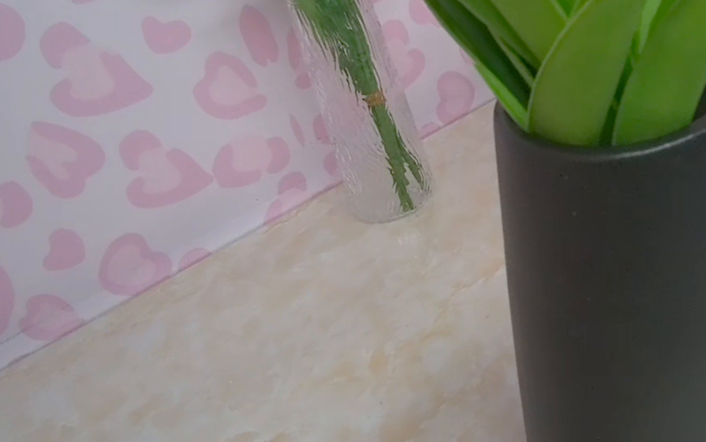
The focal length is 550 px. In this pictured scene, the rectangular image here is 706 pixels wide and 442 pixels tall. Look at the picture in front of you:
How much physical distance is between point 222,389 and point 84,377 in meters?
0.14

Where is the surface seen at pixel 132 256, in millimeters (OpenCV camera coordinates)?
(-199, 29, 589)

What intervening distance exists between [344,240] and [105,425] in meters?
0.21

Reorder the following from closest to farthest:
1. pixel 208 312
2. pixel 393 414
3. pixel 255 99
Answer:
pixel 393 414 → pixel 208 312 → pixel 255 99

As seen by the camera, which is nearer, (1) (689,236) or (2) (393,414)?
(1) (689,236)

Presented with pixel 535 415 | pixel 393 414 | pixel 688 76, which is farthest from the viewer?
pixel 393 414

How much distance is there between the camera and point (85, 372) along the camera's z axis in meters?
0.50

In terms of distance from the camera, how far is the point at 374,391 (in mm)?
372

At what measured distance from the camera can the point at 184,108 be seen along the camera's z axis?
1.816 ft

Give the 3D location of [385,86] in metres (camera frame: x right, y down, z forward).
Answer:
(0.032, -0.110, 0.476)

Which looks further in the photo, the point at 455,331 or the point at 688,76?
the point at 455,331

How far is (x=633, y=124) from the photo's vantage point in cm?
11.5

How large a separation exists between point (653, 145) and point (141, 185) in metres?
0.52

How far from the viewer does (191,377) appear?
0.45 meters

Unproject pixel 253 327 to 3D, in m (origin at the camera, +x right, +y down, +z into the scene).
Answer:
(-0.072, 0.077, 0.470)

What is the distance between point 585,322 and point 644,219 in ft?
0.12

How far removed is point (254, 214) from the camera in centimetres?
61.1

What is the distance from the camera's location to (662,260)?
125 mm

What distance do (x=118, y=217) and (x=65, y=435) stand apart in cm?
18.6

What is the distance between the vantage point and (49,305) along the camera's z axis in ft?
1.90

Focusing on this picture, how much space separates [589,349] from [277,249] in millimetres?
419

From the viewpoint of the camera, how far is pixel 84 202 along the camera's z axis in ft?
1.82

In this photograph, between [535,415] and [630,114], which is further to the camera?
[535,415]
